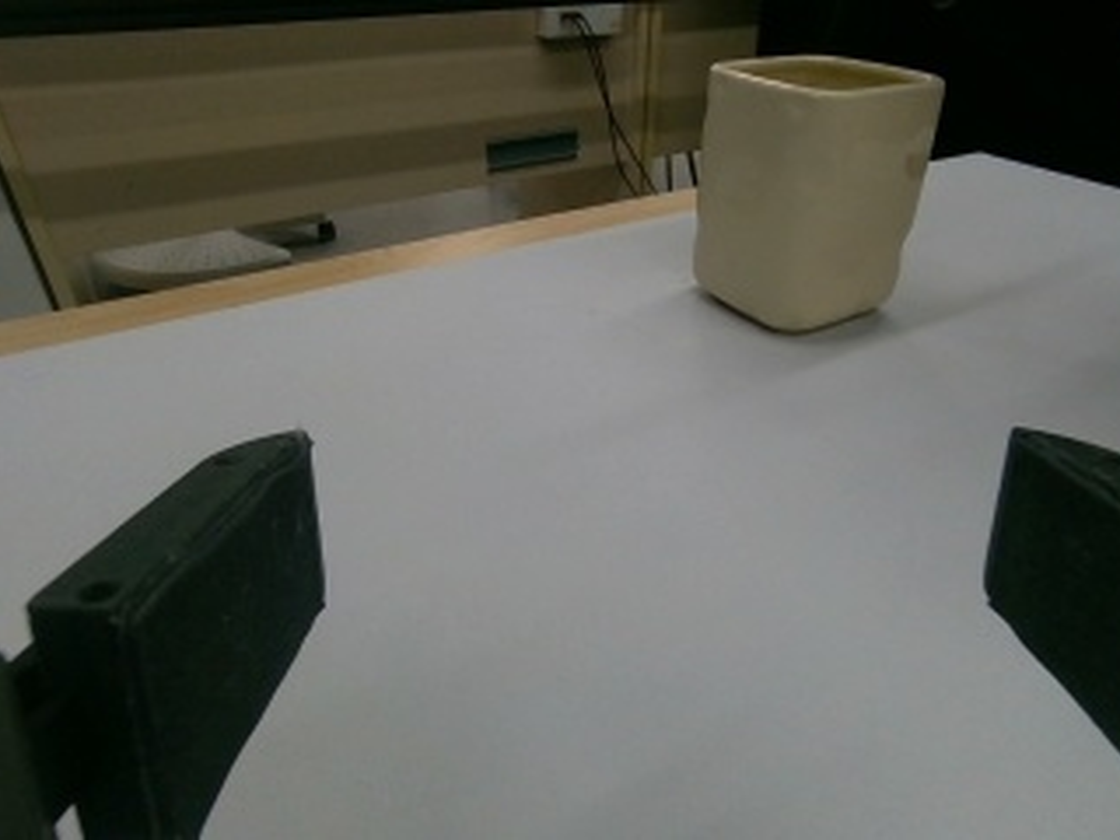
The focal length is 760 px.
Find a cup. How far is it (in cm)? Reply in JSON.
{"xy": [820, 120], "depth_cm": 29.5}
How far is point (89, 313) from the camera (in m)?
0.418
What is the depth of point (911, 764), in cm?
17.5
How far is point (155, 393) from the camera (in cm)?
31.0
